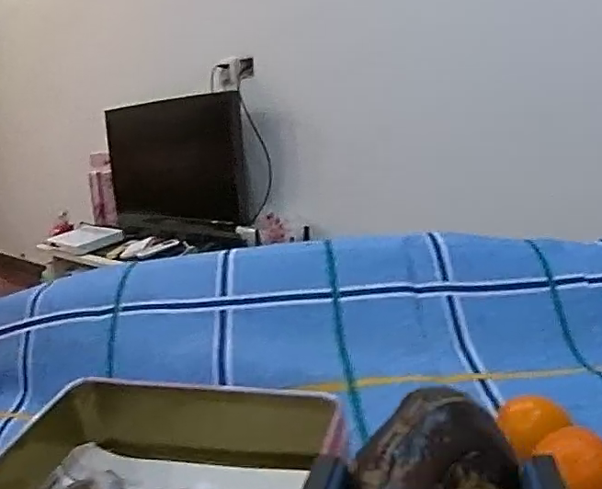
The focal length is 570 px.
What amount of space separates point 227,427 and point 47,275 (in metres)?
2.532

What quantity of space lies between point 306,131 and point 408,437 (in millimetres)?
1678

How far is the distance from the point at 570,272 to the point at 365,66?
1.291 metres

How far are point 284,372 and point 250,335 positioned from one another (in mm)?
39

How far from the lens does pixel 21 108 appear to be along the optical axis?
3070 mm

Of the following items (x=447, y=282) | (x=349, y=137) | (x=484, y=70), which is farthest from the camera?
(x=349, y=137)

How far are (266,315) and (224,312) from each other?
2.9 cm

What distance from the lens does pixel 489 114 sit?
1.351 meters

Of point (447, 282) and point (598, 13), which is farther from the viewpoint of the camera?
point (598, 13)

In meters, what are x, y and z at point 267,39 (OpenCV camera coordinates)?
(-0.133, -0.667, 1.763)

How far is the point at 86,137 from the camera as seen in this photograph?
259.2 centimetres

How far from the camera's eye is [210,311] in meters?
0.378

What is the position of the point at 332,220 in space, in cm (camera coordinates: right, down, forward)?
(9.5, -7.5, 174.6)

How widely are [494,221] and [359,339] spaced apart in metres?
1.150

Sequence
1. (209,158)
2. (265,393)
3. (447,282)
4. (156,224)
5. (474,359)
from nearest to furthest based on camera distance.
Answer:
(265,393) → (474,359) → (447,282) → (209,158) → (156,224)

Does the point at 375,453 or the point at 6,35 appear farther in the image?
the point at 6,35

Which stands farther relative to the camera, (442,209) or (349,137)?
(349,137)

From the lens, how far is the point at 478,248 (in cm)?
40.0

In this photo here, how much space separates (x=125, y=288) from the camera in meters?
0.399

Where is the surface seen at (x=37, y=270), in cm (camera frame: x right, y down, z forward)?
(-174.0, 10.8, 339.5)

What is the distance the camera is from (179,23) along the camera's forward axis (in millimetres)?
2016

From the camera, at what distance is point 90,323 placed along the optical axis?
0.378 metres

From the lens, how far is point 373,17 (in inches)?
59.29
